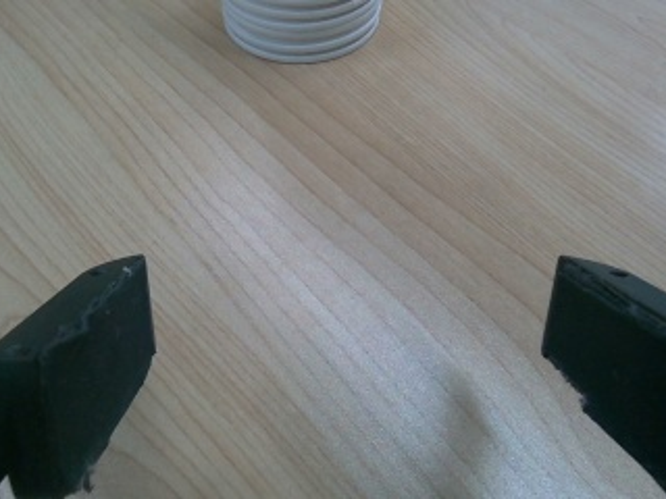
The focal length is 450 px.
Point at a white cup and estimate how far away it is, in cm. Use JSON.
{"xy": [284, 30], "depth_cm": 18.1}
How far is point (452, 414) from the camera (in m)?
0.122
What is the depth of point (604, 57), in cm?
19.4
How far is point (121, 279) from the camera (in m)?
0.082
